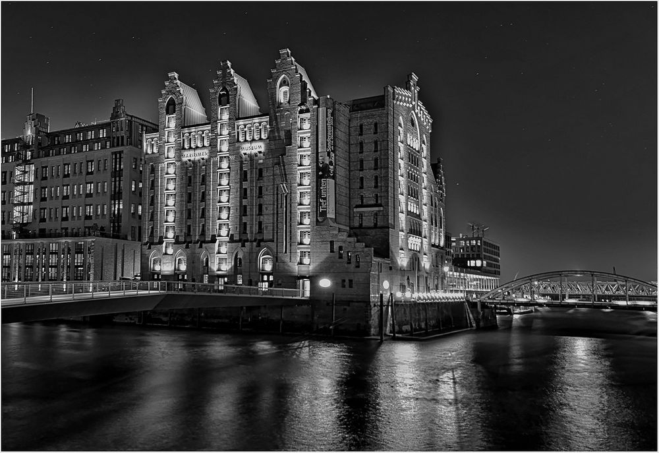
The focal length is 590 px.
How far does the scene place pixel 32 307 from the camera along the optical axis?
44.3 metres

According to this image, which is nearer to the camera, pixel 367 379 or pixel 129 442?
pixel 129 442

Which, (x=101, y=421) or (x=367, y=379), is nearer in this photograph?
(x=101, y=421)

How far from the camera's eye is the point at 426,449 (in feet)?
114

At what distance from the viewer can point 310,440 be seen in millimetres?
36156

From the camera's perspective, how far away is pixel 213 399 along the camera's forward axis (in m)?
45.6

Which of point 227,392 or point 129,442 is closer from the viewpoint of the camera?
point 129,442

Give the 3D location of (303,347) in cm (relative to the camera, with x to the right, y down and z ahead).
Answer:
(-329, 1526, 7438)

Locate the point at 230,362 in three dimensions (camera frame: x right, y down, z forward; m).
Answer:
(-10.48, 14.41, 62.06)

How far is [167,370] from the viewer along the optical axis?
188ft

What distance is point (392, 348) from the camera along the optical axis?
75.2 metres

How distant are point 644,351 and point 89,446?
70214mm

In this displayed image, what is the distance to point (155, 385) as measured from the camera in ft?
166

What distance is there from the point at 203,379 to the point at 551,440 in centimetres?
3031

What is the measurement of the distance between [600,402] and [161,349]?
48.5 metres

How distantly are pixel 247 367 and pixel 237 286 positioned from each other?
51.4 ft

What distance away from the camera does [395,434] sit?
37531 millimetres

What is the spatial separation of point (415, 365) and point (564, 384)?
49.4 ft

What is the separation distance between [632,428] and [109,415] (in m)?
35.7

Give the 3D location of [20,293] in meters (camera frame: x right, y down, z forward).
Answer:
(-24.06, 5.18, 45.69)

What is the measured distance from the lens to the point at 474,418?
4144 centimetres
